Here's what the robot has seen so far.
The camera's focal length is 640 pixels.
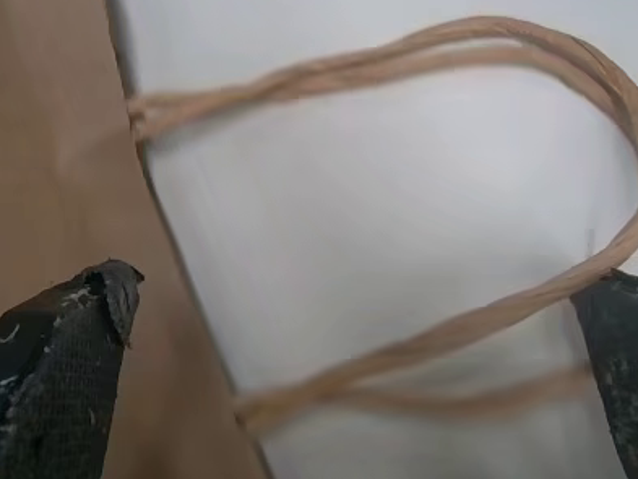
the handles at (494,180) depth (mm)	121
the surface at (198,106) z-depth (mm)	140
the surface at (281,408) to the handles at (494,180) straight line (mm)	57
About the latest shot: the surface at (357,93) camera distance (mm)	133
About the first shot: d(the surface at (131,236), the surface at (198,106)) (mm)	33
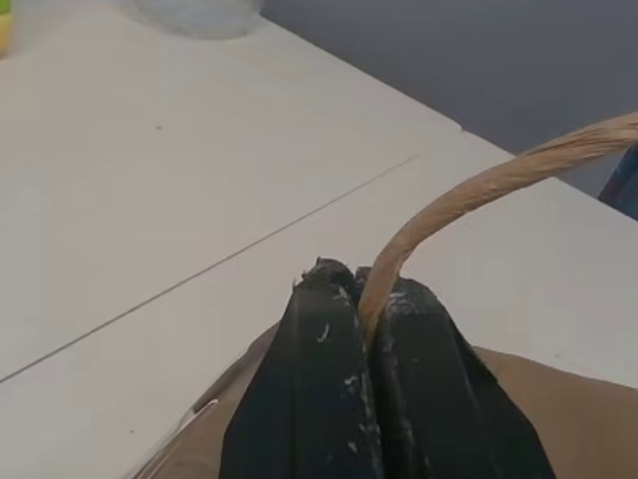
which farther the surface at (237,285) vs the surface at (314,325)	surface at (237,285)
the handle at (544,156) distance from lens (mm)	78
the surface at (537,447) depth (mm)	64
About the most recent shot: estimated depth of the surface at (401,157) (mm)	573
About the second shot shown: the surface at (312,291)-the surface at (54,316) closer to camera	surface at (312,291)
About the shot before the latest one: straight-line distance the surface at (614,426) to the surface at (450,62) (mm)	74
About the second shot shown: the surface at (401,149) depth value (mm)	587
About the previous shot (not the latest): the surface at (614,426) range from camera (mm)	93
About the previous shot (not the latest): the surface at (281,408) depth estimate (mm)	117
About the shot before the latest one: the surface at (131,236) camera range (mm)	129
